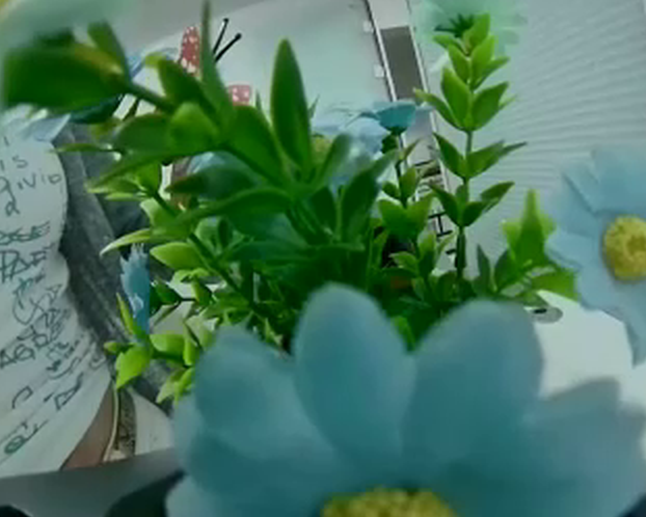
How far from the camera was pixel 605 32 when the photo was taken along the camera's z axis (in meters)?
0.342

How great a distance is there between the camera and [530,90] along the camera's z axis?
0.611 metres

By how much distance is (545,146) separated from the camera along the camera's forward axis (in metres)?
0.620

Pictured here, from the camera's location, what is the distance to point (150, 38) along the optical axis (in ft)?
7.251

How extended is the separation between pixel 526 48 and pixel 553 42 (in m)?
0.103

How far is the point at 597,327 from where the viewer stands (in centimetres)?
39.4

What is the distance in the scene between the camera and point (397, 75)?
6.932 feet

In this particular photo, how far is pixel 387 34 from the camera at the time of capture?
2.043 m

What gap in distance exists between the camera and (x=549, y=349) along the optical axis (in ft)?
1.312

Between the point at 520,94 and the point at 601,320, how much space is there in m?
0.596

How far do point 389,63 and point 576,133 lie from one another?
1.975 m

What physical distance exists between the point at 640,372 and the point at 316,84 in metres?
2.453

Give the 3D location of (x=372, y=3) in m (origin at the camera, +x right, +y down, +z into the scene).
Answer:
(0.265, -1.869, 1.966)

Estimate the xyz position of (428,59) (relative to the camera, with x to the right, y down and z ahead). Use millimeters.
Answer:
(402, -847, 1160)

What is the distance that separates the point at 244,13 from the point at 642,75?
8.535 feet

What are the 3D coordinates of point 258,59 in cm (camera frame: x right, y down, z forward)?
(-52.2, -145.7, 218.6)

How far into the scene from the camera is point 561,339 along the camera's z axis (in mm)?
409
